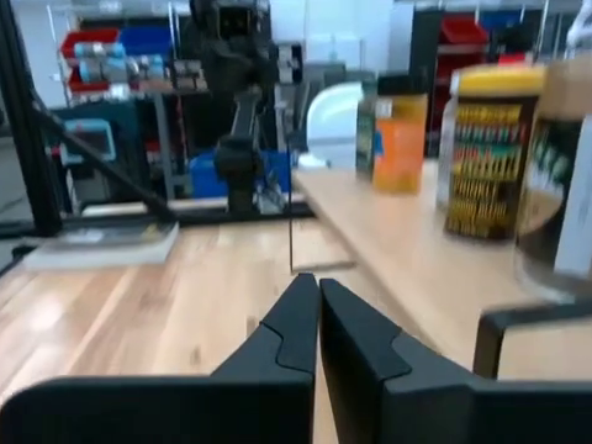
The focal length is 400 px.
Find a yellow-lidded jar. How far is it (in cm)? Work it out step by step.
Location: (498, 90)
Opposite edges: (486, 240), (502, 65)
Size in pixels = sqrt((502 - 486)^2 + (240 - 65)^2) = 176 px
Real size ≈ 10.5 cm
Distance from the camera = focal length * real size / size in pixels = 400 * 10.5 / 176 = 23.9 cm
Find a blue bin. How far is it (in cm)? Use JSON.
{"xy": [202, 189], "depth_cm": 224.2}
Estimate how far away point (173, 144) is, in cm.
280.6
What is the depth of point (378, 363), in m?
0.06
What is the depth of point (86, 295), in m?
0.53
